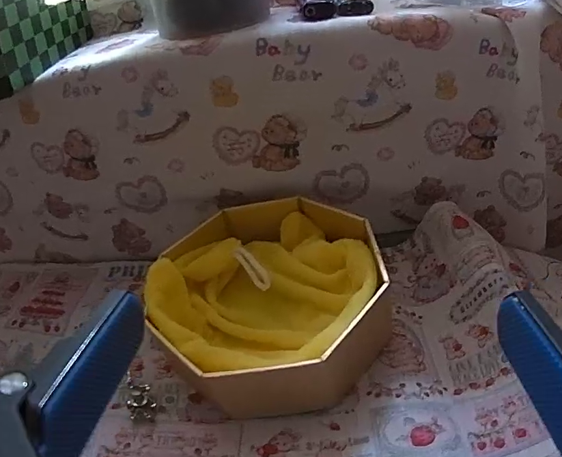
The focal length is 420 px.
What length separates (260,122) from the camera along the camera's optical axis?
0.243 m

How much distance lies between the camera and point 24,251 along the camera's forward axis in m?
0.308

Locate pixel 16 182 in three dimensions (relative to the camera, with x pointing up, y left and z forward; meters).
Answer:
(0.027, 0.198, 0.266)

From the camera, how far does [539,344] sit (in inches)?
3.11

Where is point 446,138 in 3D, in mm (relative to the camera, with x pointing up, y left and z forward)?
(57, -107, 250)

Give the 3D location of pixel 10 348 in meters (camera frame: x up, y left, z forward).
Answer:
(-0.086, 0.184, 0.233)

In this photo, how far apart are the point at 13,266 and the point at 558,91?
44.9 cm

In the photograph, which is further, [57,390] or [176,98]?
[176,98]

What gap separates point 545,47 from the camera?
20.7 cm

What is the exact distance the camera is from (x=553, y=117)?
0.240 m

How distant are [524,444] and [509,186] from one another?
6.89 inches

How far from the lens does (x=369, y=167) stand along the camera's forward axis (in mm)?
261

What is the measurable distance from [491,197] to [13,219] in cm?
36.6

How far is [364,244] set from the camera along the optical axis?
0.721 feet

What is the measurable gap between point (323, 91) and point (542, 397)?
19.7 cm

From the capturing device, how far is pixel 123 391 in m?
0.206

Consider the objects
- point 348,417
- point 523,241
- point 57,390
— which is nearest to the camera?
point 57,390

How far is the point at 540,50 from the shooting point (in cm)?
20.7

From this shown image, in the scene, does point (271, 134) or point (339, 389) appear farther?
point (271, 134)

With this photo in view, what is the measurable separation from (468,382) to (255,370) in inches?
4.17

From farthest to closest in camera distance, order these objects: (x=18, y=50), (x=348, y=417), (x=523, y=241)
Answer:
(x=523, y=241), (x=18, y=50), (x=348, y=417)

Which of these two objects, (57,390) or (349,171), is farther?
(349,171)

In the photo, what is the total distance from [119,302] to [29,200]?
0.232 m
